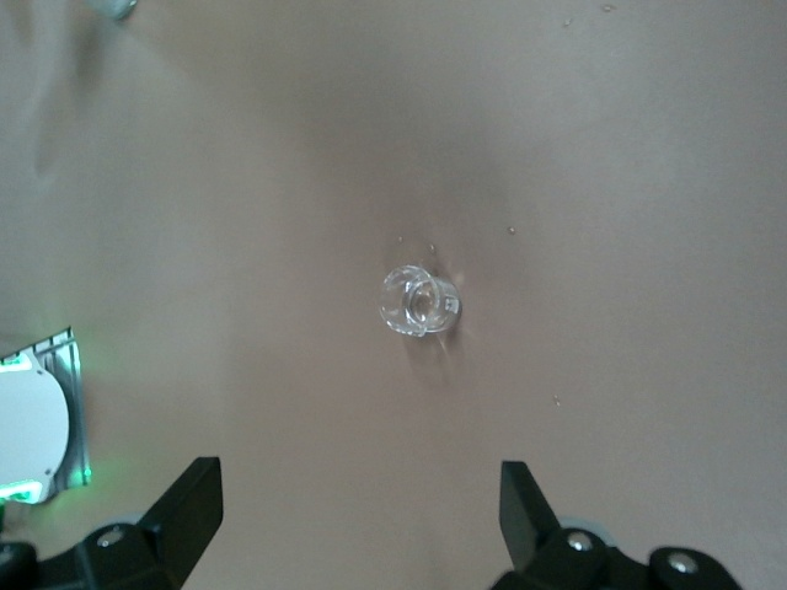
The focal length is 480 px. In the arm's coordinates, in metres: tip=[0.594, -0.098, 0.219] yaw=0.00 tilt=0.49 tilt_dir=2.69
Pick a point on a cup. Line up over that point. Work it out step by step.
Cup: pixel (419, 301)
Where the gripper would land: (506, 397)
Gap right in the picture ≈ -0.069 m
Gap up in the picture ≈ 0.076 m
Picture right, in the arm's axes = (cos(yaw), sin(yaw)) = (cos(0.00), sin(0.00)) = (1.000, 0.000)
Picture up, in the arm's axes = (-sin(yaw), cos(yaw)) = (0.000, 1.000)
Move = gap right × picture right + gap up × picture up = -0.069 × (1.000, 0.000) + 0.076 × (0.000, 1.000) = (-0.069, 0.076) m
Target = tip + move = (0.594, -0.098) + (-0.069, 0.076) = (0.525, -0.022) m
Length of the move = √((-0.069)² + 0.076²) = 0.103 m
Lined up before moving (within 0.02 m)? 0.103 ≥ 0.02, so no
